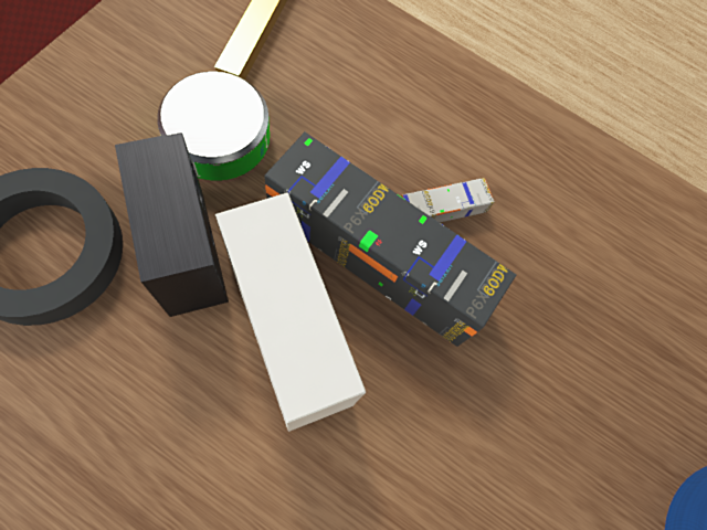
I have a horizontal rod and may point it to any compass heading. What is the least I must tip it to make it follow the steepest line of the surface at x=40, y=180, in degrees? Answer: 0 deg
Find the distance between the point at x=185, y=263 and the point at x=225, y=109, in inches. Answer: 6.0 in
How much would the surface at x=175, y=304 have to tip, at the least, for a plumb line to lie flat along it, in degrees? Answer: 0 deg
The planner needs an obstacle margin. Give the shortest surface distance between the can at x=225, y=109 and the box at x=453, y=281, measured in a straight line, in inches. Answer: 1.3 in
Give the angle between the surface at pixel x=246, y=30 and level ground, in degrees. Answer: 0 deg
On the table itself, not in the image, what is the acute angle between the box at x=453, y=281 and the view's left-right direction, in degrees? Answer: 35 deg
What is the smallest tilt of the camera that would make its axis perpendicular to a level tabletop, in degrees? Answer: 21 deg
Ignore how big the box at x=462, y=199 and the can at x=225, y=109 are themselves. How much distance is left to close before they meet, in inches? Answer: 4.6 in
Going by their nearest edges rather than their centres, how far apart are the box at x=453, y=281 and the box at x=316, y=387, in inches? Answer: 0.3 in
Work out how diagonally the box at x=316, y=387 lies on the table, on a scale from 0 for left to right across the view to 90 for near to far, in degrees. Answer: 68 deg
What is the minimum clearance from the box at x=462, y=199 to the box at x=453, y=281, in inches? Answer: 0.4 in
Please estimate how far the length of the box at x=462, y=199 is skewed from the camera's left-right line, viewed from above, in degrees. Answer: 15 deg
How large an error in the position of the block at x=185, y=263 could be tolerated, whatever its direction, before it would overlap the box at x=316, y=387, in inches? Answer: 0.3 in
